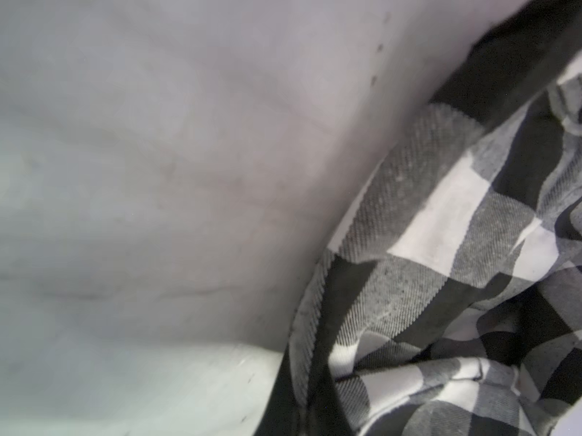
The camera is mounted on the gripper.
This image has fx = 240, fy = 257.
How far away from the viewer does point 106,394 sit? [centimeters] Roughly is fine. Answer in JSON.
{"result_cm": 7}
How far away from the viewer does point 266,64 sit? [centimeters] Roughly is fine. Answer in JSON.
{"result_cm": 4}
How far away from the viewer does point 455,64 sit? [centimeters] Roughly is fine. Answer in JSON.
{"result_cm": 6}
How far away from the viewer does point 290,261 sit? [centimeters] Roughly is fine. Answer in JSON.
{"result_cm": 7}
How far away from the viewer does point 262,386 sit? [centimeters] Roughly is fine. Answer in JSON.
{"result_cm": 10}
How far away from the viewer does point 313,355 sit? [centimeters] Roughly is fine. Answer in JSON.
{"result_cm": 7}
